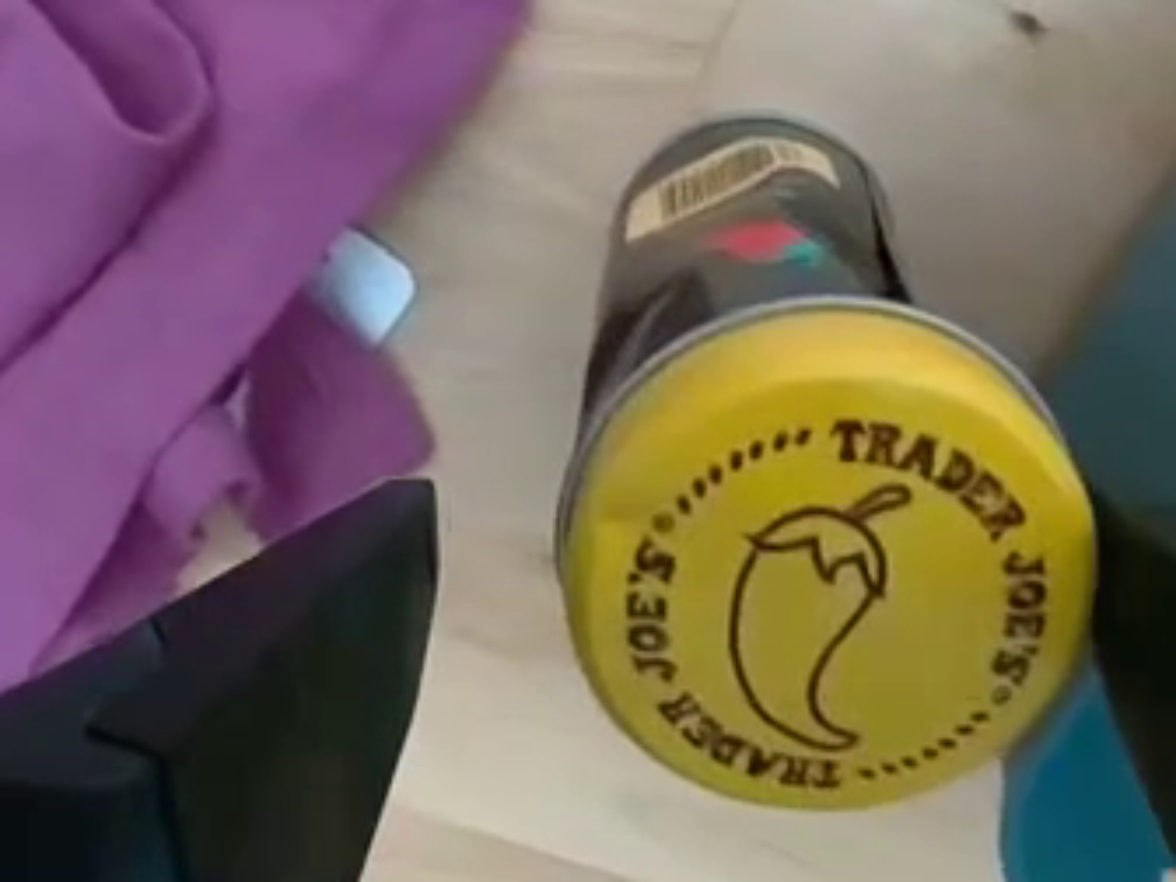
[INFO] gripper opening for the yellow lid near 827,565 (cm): 5
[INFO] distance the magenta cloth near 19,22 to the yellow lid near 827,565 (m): 0.13
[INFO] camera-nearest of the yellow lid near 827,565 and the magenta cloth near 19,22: yellow lid
